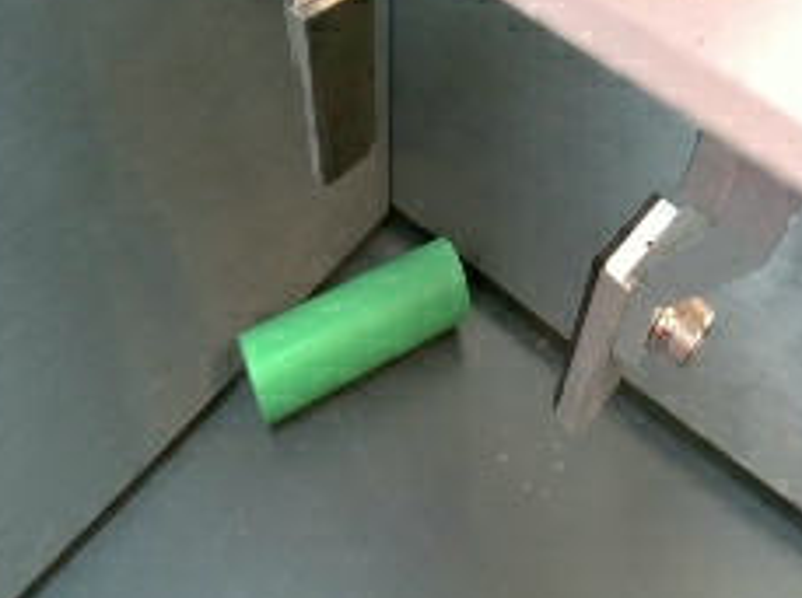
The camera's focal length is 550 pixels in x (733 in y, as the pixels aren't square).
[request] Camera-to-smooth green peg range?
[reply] 0.237 meters.
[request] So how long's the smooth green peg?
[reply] 0.100 meters.
